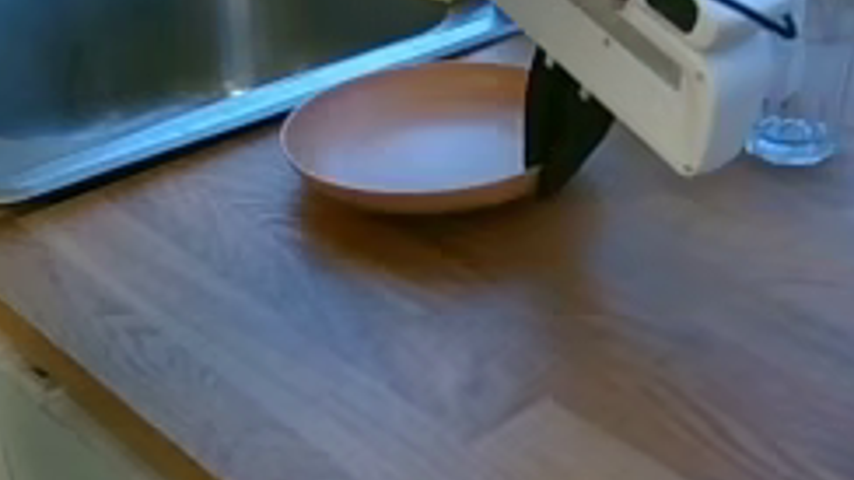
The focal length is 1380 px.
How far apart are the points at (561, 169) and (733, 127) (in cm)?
13.3
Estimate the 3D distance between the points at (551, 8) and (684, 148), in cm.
10.4
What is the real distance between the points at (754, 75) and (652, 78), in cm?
5.2
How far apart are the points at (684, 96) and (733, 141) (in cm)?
3.3
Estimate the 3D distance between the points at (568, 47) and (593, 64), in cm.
1.8
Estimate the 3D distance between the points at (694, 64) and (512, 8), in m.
0.134
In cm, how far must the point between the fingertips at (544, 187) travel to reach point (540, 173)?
2.1
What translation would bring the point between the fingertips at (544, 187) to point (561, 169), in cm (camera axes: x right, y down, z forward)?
1.0, -0.8, -3.1
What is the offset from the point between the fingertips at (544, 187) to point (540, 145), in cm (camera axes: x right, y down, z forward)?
-0.2, -2.2, -2.9
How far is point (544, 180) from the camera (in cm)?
77.0
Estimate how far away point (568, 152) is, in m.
0.745
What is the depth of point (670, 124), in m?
0.669
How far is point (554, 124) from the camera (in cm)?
74.9
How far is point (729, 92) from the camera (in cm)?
63.5
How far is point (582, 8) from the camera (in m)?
0.685
